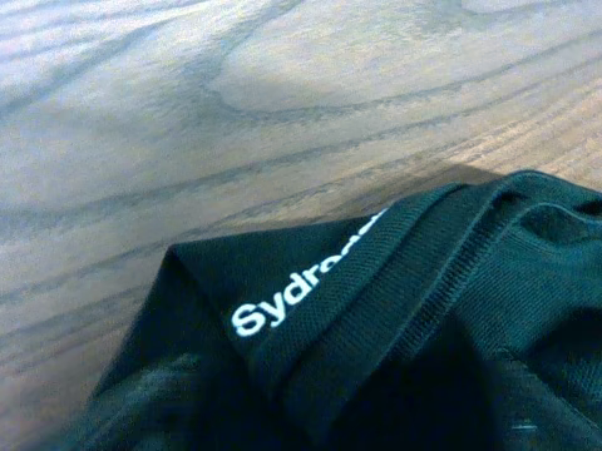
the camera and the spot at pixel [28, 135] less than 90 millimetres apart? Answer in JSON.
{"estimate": false}
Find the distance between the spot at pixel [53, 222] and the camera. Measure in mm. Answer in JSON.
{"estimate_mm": 120}
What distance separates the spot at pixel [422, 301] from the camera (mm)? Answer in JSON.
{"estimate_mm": 89}
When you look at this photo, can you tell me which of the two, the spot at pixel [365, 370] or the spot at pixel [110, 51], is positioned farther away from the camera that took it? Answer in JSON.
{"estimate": "spot at pixel [110, 51]"}
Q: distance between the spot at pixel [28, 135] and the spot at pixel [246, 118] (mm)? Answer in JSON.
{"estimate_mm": 66}
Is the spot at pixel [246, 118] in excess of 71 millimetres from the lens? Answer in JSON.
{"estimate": true}
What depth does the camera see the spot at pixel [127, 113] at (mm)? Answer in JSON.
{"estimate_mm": 136}
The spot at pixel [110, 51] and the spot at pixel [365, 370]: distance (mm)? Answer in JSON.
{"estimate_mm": 136}
